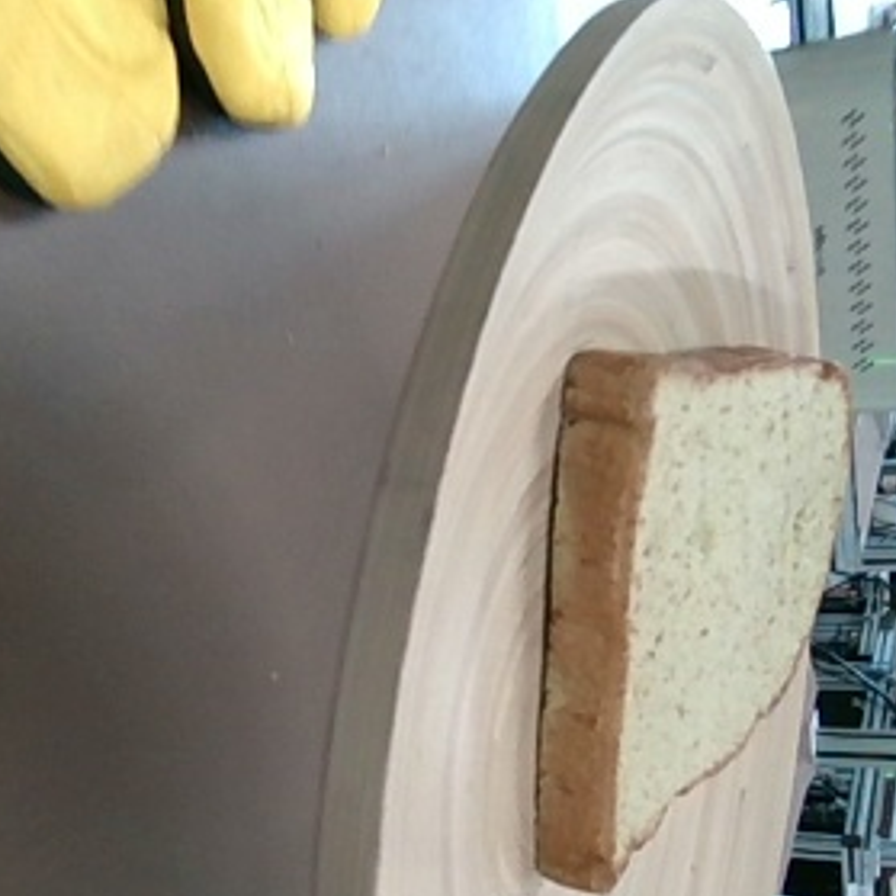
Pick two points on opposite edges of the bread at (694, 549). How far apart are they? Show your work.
Real span ≈ 9.9 cm
Opposite edges: (678, 796), (708, 351)
Apparent span = √((708 - 678)² + (796 - 351)²) = 446 px
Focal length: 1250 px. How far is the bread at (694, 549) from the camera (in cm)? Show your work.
Distance from the camera = focal length · real span / apparent span = 1250 · 9.9 / 446 = 27.7 cm
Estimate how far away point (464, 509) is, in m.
0.203
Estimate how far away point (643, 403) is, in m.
0.230
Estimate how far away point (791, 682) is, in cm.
37.0
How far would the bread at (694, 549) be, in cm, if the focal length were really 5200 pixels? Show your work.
Distance from the camera = focal length · real span / apparent span = 5200 · 9.9 / 446 = 115.4 cm
